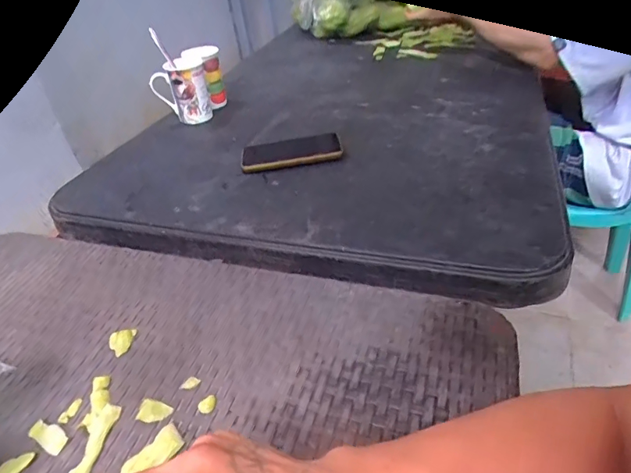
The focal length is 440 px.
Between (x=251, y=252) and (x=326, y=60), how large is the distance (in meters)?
0.706

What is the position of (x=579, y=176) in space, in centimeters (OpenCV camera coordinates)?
(55.6, -12.7, 93.5)

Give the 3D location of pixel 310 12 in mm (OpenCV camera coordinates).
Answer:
(-14, -626, 1239)

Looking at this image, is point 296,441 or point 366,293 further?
point 366,293

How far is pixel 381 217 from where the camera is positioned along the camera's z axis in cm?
56.3

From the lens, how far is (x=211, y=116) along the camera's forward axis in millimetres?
882

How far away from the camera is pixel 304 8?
1240mm

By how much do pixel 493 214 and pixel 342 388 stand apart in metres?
0.286

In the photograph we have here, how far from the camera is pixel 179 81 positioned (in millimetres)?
815

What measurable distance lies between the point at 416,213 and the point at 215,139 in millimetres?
432

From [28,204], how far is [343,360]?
1.064 meters

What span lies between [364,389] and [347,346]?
0.048 metres

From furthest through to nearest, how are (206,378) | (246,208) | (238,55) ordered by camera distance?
(238,55) → (246,208) → (206,378)

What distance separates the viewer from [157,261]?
1.897 ft

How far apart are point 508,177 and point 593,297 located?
91.9 cm

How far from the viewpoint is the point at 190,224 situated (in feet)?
1.954

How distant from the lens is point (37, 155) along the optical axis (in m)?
1.167

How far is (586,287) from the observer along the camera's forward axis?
1311 millimetres

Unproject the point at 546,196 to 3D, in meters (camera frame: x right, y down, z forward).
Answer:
(0.295, -0.051, 0.568)

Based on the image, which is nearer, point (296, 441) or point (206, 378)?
point (296, 441)

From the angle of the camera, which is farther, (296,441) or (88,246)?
(88,246)

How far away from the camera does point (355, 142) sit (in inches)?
28.91

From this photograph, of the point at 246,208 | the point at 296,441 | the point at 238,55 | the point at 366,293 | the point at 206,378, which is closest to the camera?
the point at 296,441
